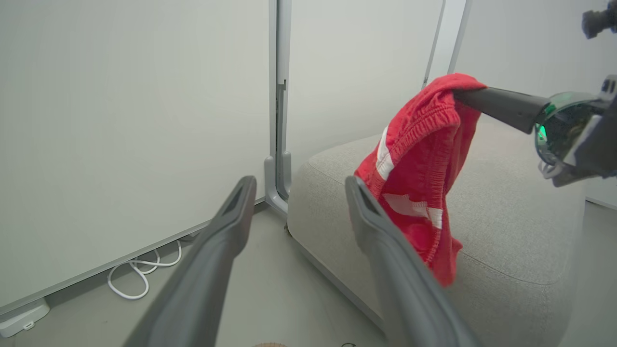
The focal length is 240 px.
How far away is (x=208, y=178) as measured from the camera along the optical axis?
70.2cm

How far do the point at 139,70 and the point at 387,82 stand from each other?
1037 mm

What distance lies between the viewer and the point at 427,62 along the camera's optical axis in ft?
4.474

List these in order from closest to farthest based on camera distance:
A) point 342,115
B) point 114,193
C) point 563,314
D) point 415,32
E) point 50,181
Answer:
point 563,314, point 50,181, point 114,193, point 342,115, point 415,32

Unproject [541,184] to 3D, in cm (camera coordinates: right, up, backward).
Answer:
(50.2, -4.1, -48.5)

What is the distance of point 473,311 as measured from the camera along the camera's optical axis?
31.8cm

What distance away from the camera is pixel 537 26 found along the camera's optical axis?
97.6cm

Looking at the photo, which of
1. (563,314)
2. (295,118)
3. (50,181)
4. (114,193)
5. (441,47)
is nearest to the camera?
(563,314)

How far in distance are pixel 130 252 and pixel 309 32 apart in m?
0.835

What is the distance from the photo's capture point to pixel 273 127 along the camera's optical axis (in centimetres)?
80.1

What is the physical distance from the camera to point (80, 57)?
1.387 ft

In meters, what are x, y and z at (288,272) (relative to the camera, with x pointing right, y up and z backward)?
(-0.058, -0.312, -0.687)

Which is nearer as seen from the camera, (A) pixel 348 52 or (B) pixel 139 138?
(B) pixel 139 138

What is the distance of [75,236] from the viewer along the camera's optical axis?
517mm

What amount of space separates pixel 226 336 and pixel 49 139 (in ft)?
1.800

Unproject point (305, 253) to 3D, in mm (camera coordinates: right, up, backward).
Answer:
(-7, -245, -657)

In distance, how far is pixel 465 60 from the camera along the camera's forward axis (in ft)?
4.198

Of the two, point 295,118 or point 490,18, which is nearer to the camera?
point 295,118

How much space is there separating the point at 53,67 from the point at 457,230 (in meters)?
0.757

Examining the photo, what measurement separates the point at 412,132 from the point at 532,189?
475mm

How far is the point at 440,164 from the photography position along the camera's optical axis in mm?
187

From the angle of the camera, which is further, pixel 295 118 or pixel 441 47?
pixel 441 47

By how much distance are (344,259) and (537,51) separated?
50.89 inches
